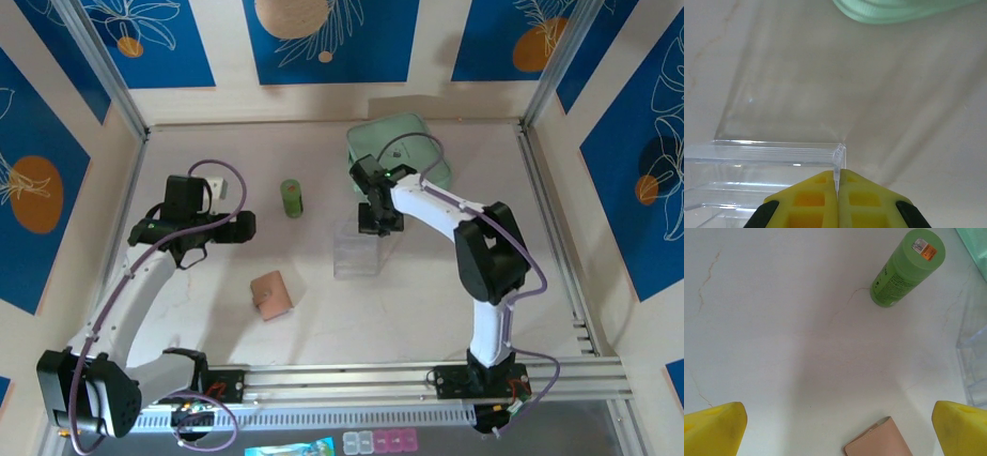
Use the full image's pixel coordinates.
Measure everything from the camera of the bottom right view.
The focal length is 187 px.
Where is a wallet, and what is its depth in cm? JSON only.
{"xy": [878, 441], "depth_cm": 23.1}
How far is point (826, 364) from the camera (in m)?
0.262
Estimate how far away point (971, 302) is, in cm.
31.7
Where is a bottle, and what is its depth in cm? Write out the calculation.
Pixel: (906, 269)
Endpoints: (891, 254), (920, 283)
Size in pixels = sqrt((920 - 891)**2 + (283 - 254)**2) = 41 px
Actual size ~ 4.6 cm
Distance from the camera = focal length * actual size / size in pixels = 187 * 4.6 / 41 = 21.0 cm
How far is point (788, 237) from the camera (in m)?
0.294
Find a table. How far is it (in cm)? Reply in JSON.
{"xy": [778, 346], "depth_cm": 25.8}
